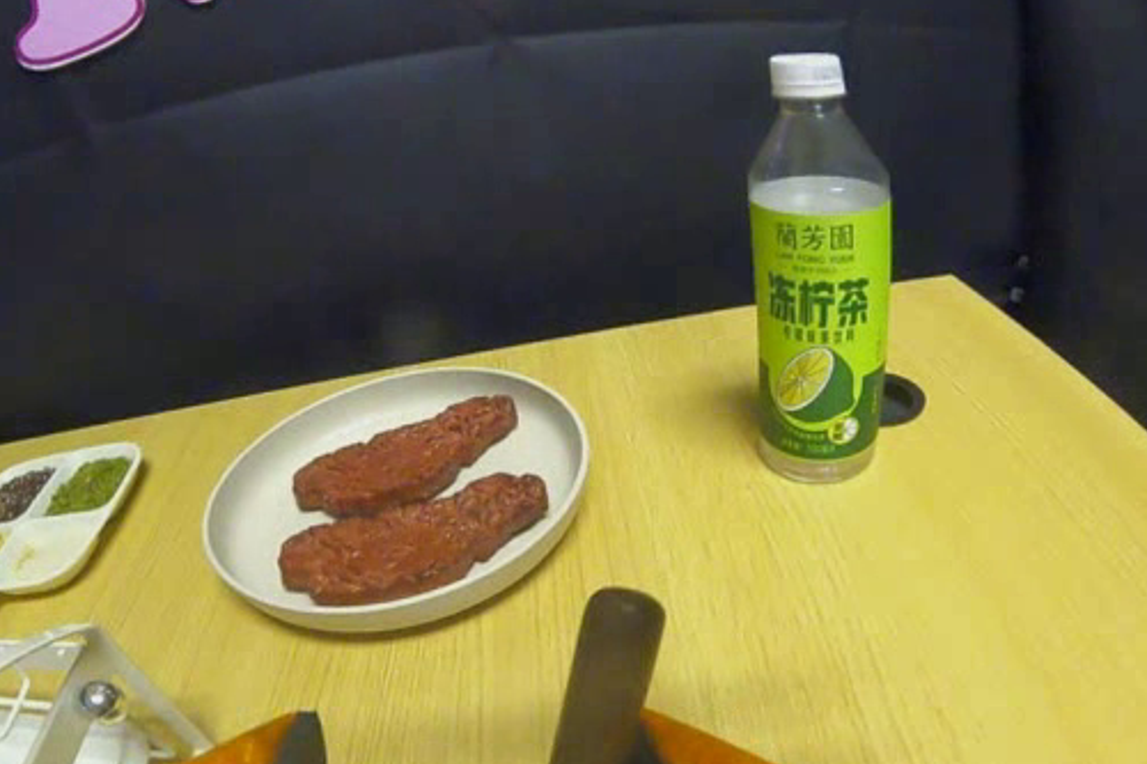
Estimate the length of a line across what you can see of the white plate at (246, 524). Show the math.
Real span ≈ 19.9 cm
Opposite edges: (208, 549), (588, 454)
Span in pixels = √((588 − 208)² + (549 − 454)²) = 392 px
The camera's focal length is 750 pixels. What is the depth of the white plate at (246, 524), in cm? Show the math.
Depth = focal length × real span ÷ span in pixels = 750 × 19.9 ÷ 392 = 38.1 cm
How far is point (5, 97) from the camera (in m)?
0.461
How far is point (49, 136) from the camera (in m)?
0.486
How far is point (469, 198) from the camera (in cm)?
55.0
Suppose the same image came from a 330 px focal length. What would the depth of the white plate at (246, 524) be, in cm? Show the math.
Depth = focal length × real span ÷ span in pixels = 330 × 19.9 ÷ 392 = 16.8 cm
